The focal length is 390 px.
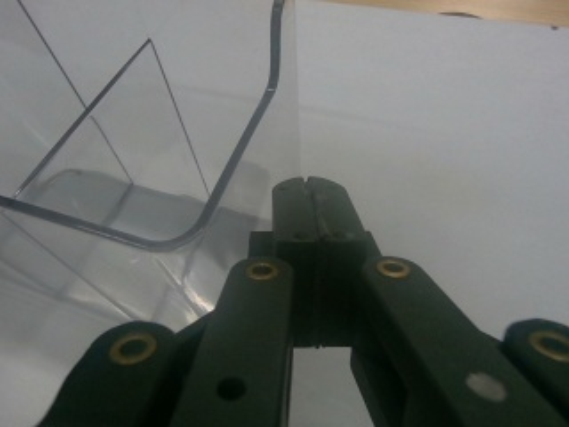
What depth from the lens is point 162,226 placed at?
0.555 ft

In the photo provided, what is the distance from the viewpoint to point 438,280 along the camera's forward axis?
0.148 metres

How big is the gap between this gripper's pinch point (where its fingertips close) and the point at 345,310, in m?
0.033

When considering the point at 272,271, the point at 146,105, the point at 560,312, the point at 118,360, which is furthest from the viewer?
the point at 146,105

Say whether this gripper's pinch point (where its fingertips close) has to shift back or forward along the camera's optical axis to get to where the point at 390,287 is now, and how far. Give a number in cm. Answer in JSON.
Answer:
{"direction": "back", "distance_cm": 4.3}

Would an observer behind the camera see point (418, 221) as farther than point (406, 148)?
No

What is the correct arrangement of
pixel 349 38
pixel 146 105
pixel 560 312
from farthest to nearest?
pixel 349 38
pixel 146 105
pixel 560 312

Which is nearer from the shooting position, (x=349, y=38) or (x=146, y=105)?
(x=146, y=105)

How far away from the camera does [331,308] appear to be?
8.4 cm

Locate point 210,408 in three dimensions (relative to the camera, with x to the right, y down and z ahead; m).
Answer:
(-0.009, 0.023, 0.046)

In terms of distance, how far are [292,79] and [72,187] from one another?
130 mm

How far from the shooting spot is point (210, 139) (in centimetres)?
19.9

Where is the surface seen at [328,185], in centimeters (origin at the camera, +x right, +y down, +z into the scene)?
(1.2, -0.8, 11.1)

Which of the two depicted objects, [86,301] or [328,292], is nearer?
[328,292]

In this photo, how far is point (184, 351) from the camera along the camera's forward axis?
0.061 m

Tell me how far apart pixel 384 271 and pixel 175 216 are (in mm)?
120

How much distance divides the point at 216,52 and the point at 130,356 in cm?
21.8

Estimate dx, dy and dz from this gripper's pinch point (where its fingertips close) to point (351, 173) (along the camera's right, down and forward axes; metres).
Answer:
(0.024, -0.025, 0.067)

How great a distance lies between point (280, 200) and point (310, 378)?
6.7 centimetres

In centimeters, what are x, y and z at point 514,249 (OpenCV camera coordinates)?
(9.0, 1.4, 15.3)

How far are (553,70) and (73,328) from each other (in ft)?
0.865

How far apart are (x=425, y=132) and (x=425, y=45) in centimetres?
7.2

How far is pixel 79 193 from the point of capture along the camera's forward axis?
184 mm

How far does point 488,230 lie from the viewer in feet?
0.520

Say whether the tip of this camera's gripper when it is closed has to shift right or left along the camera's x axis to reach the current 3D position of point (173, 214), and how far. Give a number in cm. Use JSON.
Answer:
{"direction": "left", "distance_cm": 5.7}

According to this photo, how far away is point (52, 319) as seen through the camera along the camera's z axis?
0.148 metres

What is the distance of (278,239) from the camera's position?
0.082m
